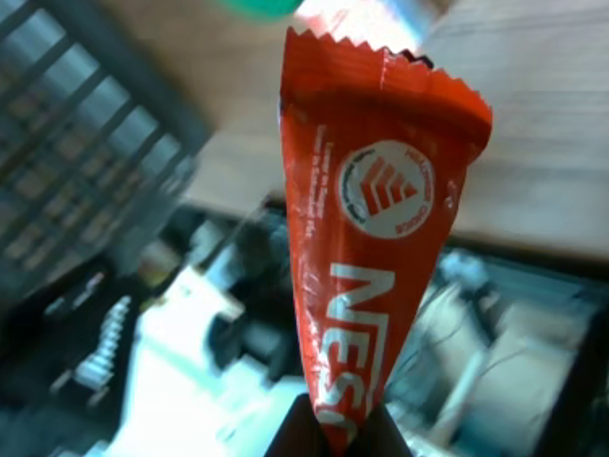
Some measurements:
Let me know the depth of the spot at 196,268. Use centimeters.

227.2 centimeters

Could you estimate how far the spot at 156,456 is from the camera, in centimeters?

286.8 centimeters

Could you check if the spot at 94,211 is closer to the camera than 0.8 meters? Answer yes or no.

Yes

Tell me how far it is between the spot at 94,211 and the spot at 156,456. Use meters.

2.750 meters

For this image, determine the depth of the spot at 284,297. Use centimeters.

49.8 centimeters

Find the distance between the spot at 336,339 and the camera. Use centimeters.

7.8 centimeters

